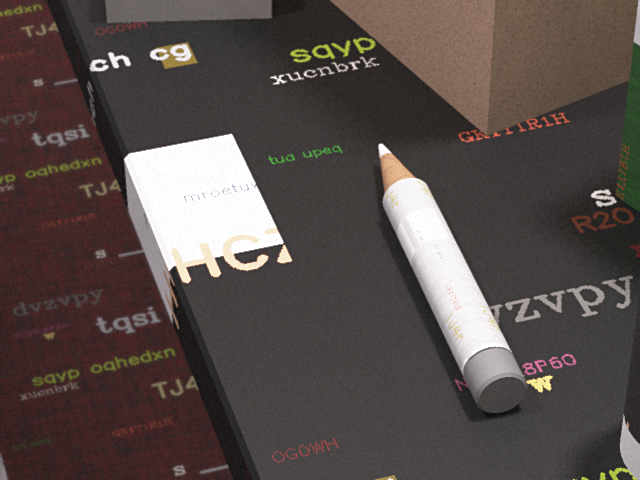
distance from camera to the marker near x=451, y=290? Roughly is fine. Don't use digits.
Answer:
Sixty-eight centimetres
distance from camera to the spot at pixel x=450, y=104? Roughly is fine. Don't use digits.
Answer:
Seventy-nine centimetres
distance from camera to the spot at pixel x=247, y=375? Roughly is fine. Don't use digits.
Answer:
Sixty-seven centimetres
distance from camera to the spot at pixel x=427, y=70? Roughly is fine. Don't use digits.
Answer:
Eighty centimetres
